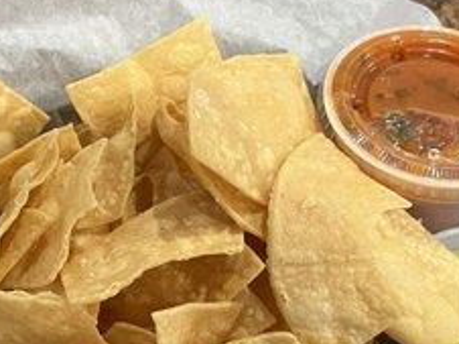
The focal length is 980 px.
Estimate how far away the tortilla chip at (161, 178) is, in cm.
31.9
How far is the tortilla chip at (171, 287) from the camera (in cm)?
29.4
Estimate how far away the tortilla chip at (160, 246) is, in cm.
28.4
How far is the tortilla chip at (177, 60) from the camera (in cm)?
32.7
